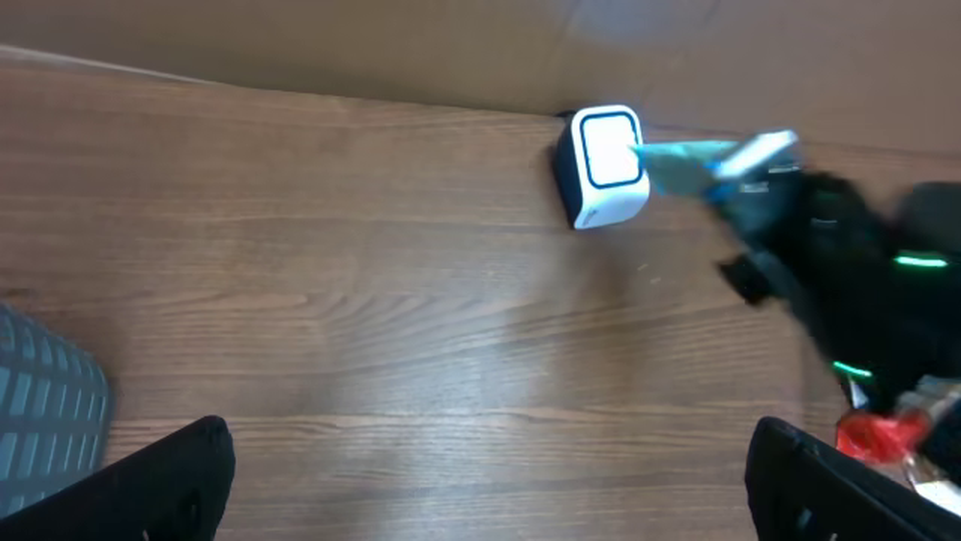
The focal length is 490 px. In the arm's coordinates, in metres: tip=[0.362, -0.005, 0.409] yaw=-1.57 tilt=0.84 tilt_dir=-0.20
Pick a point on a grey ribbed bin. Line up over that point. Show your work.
Grey ribbed bin: at (54, 391)
Where the gripper would land: (387, 452)
Offset right in the picture ≈ -0.240 m
Offset up in the picture ≈ 0.037 m
Picture right, in the arm's axes = (cos(yaw), sin(yaw)) = (cos(-1.57), sin(-1.57)) = (0.001, -1.000)
Picture up, in the arm's axes = (-sin(yaw), cos(yaw)) = (1.000, 0.001)
Move = offset right × picture right + offset up × picture up = -0.240 × (0.001, -1.000) + 0.037 × (1.000, 0.001) = (0.037, 0.240) m
Target = tip + move = (0.362, -0.005) + (0.037, 0.240) = (0.399, 0.235) m
Length of the move = √(0.037² + 0.240²) = 0.243 m
Lined up to begin with (within 0.02 m)? 0.243 ≥ 0.02, so no
